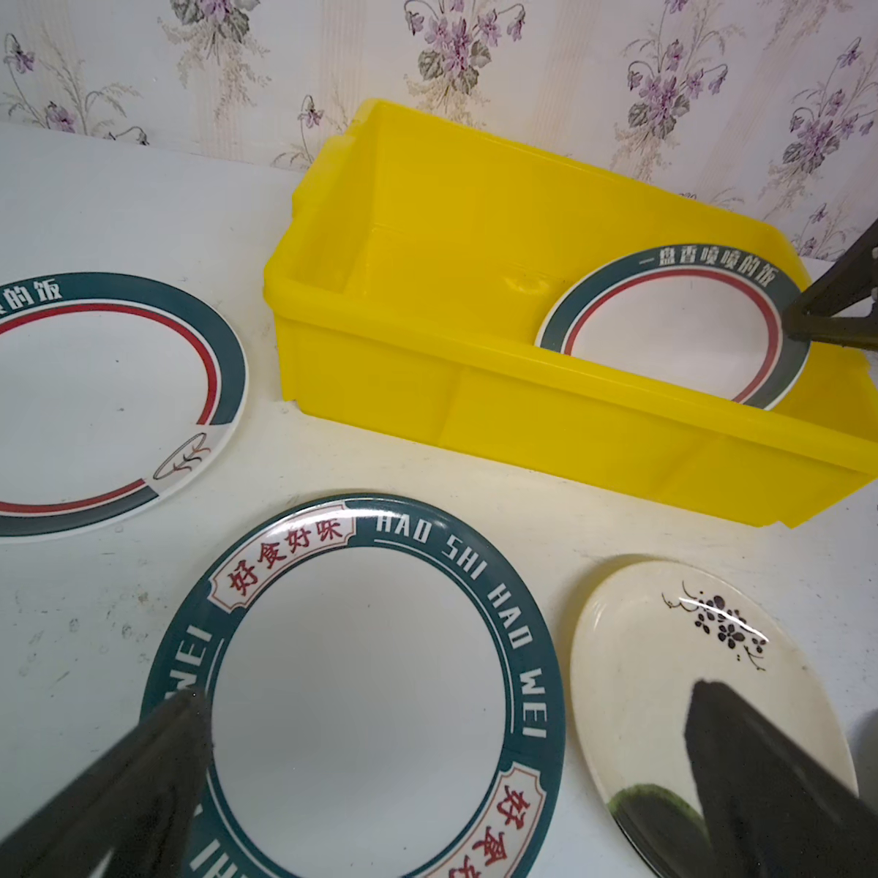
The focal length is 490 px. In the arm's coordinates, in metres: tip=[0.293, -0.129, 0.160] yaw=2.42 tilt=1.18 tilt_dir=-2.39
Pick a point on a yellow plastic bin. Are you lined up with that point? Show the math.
Yellow plastic bin: at (449, 227)
Spot straight below the gripper: (371, 808)
Gap right in the picture ≈ 0.029 m
Gap up in the picture ≈ 0.395 m
Picture right, in the arm's axes = (cos(yaw), sin(yaw)) = (cos(2.42), sin(2.42)) = (-0.751, 0.661)
Picture up, in the arm's axes = (-sin(yaw), cos(yaw)) = (-0.661, -0.751)
Move = gap right × picture right + gap up × picture up = 0.029 × (-0.751, 0.661) + 0.395 × (-0.661, -0.751) = (-0.283, -0.277) m
New position = tip + move = (0.293, -0.129) + (-0.283, -0.277) = (0.010, -0.406) m
Length of the move = √((-0.283)² + (-0.277)²) = 0.396 m
Lined up (within 0.02 m)? 0.396 ≥ 0.02, so no
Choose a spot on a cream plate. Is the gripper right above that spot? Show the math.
Cream plate: at (669, 629)
Spot straight below the gripper: (371, 808)
Gap right in the picture ≈ 0.163 m
Gap up in the picture ≈ 0.080 m
Picture right, in the arm's axes = (cos(yaw), sin(yaw)) = (cos(2.42), sin(2.42)) = (-0.751, 0.661)
Picture up, in the arm's axes = (-sin(yaw), cos(yaw)) = (-0.661, -0.751)
Move = gap right × picture right + gap up × picture up = 0.163 × (-0.751, 0.661) + 0.080 × (-0.661, -0.751) = (-0.175, 0.048) m
New position = tip + move = (0.293, -0.129) + (-0.175, 0.048) = (0.118, -0.081) m
Length of the move = √((-0.175)² + 0.048²) = 0.181 m
Lined up (within 0.02 m)? 0.181 ≥ 0.02, so no
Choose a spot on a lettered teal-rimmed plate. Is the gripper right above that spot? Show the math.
Lettered teal-rimmed plate: at (674, 315)
Spot straight below the gripper: (371, 808)
Gap right in the picture ≈ 0.186 m
Gap up in the picture ≈ 0.268 m
Picture right, in the arm's axes = (cos(yaw), sin(yaw)) = (cos(2.42), sin(2.42)) = (-0.751, 0.661)
Picture up, in the arm's axes = (-sin(yaw), cos(yaw)) = (-0.661, -0.751)
Move = gap right × picture right + gap up × picture up = 0.186 × (-0.751, 0.661) + 0.268 × (-0.661, -0.751) = (-0.317, -0.078) m
New position = tip + move = (0.293, -0.129) + (-0.317, -0.078) = (-0.024, -0.207) m
Length of the move = √((-0.317)² + (-0.078)²) = 0.326 m
Lined up (within 0.02 m)? 0.326 ≥ 0.02, so no
